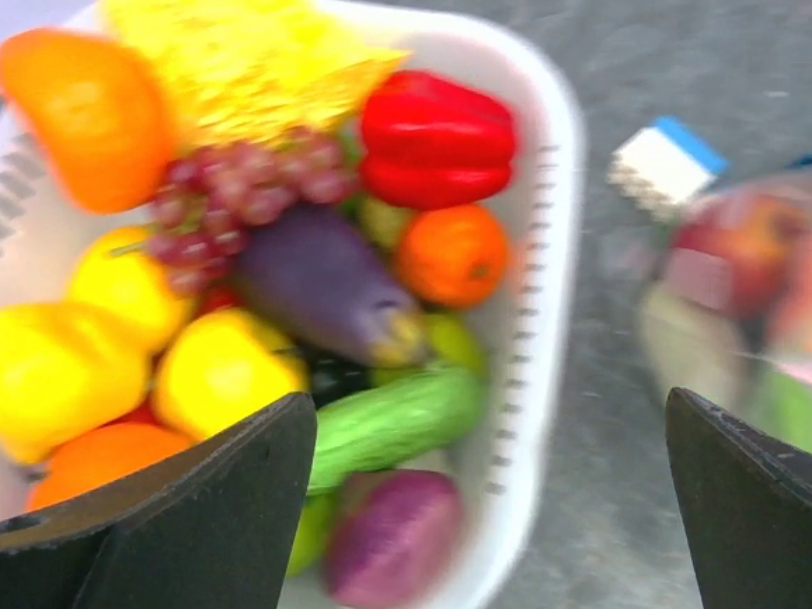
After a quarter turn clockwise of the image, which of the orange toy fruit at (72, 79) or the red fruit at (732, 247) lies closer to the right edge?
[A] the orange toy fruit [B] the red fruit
[A] the orange toy fruit
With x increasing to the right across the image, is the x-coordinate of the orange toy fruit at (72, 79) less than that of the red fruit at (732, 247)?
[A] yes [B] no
[A] yes
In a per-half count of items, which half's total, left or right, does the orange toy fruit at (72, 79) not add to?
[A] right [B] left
[A] right
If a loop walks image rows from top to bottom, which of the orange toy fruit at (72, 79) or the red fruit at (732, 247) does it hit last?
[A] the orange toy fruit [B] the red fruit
[B] the red fruit
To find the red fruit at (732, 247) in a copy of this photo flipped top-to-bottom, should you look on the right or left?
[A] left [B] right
[B] right
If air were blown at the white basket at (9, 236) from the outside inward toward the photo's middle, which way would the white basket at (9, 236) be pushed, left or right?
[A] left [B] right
[B] right
